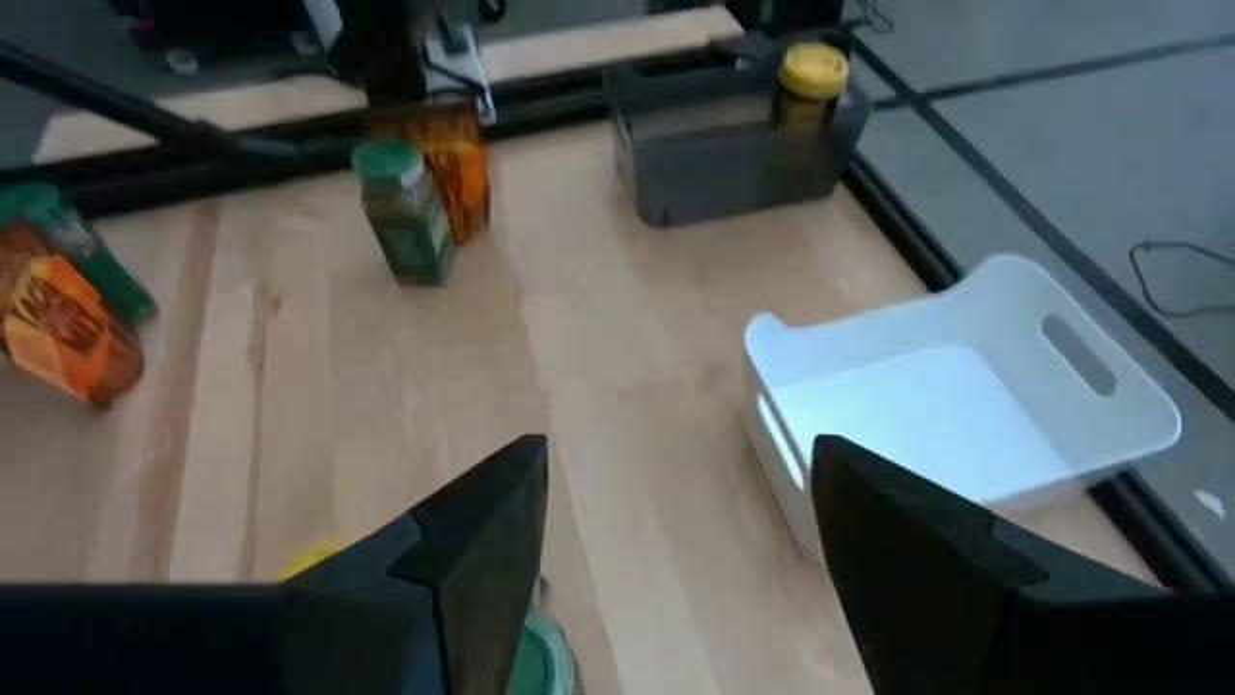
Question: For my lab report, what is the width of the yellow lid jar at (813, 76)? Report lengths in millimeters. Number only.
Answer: 44

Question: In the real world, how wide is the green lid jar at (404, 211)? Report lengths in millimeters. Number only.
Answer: 49

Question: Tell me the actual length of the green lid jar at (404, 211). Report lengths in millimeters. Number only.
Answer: 108

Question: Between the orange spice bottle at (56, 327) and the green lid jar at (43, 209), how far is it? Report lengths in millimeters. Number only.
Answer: 76

